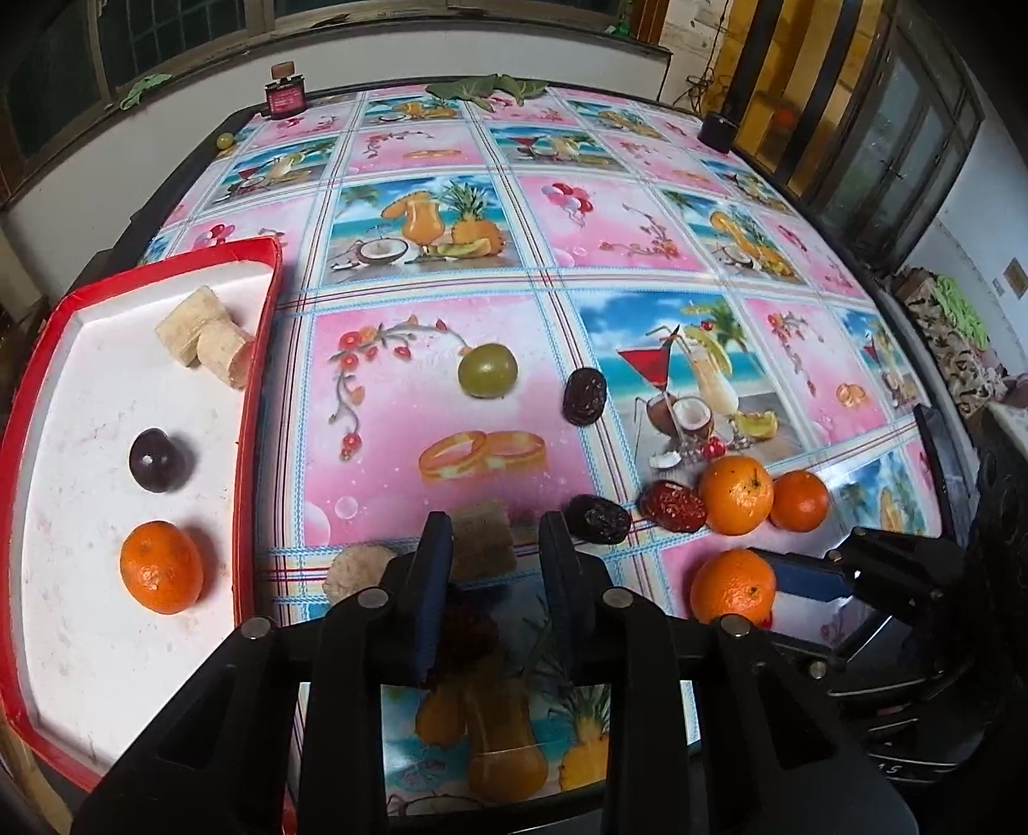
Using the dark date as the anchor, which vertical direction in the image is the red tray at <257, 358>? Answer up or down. up
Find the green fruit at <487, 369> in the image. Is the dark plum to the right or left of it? left
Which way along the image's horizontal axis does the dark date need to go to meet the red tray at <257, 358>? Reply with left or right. left
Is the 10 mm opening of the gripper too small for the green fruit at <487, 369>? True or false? true
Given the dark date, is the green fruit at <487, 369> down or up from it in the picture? up
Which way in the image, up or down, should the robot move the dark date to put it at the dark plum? up
